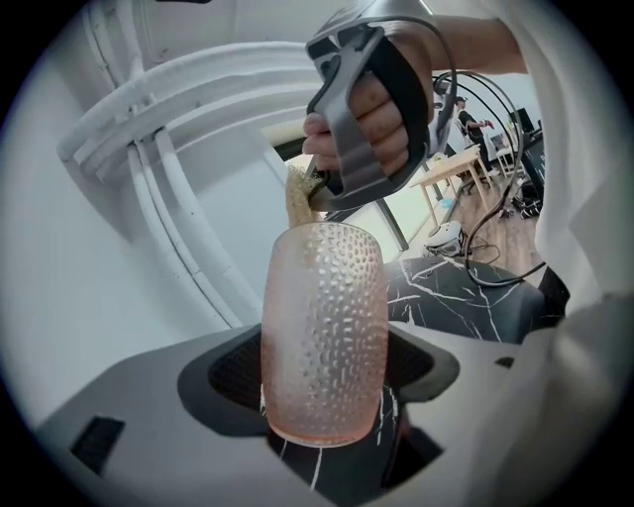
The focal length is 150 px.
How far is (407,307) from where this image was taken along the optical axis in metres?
0.277

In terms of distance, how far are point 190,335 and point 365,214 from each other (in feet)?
5.720

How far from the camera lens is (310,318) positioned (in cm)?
7.2

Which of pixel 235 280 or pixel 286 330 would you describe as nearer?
pixel 286 330

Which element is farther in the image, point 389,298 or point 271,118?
point 271,118

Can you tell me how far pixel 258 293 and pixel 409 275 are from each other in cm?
73.8

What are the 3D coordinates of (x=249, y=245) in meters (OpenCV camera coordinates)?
(-0.401, -0.040, 0.816)

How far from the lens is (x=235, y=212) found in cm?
80.4

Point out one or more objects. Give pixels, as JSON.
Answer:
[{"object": "sponge", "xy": [297, 198]}, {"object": "pink dimpled glass cup", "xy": [321, 326]}]

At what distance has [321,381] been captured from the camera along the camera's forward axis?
0.063m

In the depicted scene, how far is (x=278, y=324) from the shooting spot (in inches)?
3.06

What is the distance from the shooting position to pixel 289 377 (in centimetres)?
6.7

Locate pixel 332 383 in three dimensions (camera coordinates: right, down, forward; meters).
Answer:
(0.007, 0.069, 0.063)

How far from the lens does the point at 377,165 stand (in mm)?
79

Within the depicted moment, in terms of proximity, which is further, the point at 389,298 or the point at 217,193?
the point at 217,193

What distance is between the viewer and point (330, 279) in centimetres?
7.5

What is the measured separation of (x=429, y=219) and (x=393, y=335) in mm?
2612

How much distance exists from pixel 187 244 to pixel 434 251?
6.600 ft
